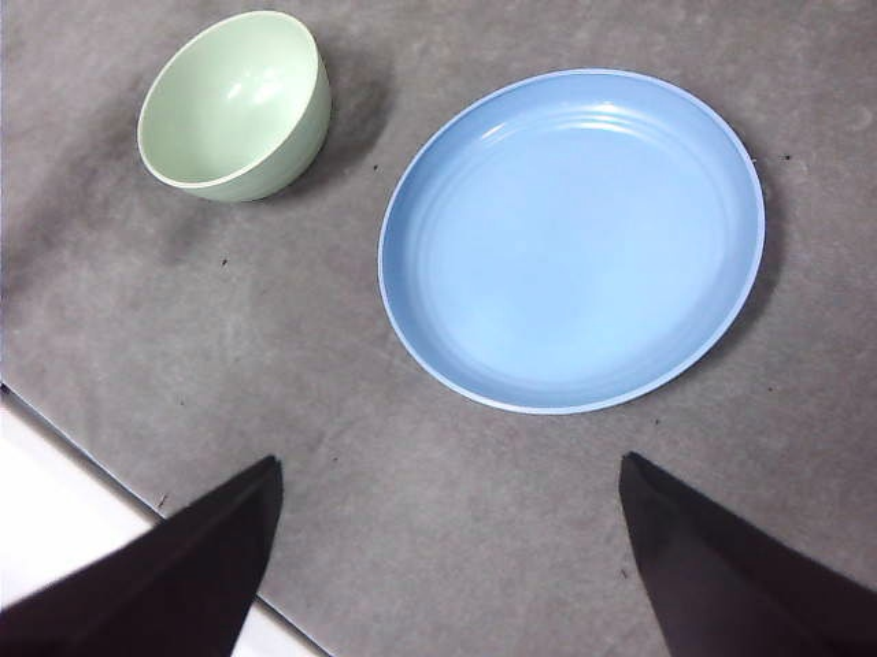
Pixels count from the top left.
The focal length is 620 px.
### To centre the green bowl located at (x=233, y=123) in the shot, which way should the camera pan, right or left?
left

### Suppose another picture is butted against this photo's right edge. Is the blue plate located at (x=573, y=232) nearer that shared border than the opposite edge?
yes

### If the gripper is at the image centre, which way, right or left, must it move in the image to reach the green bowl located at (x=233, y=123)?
left

